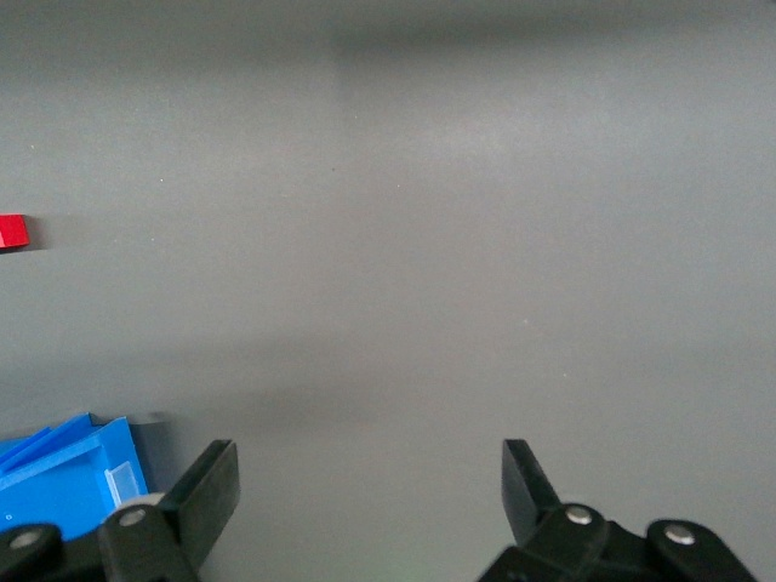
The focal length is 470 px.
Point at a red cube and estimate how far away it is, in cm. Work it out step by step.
Pixel: (15, 235)
Endpoints: (14, 215), (14, 246)
Span in the image = 246 - 215 = 31 px
Physical span: about 3.7 cm
Depth = focal length * physical span / span in the image = 470 * 3.7 / 31 = 56.1 cm
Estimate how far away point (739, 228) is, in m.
0.547
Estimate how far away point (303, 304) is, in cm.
56.6
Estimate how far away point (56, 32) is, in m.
0.505
